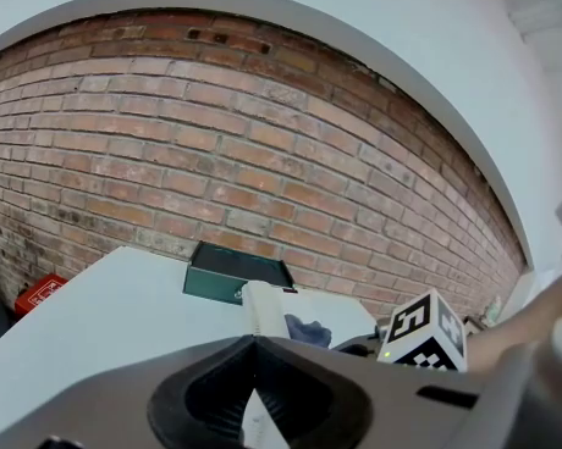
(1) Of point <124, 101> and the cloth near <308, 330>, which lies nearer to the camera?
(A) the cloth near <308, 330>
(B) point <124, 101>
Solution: A
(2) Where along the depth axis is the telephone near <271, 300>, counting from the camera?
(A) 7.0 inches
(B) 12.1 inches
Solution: B
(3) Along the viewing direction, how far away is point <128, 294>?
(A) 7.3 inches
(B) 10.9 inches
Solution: B
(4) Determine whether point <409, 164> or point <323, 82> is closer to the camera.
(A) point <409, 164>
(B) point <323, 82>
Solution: B
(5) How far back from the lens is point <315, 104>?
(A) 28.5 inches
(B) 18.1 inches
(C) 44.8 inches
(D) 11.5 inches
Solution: B
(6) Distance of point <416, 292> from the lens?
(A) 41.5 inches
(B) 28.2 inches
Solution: B
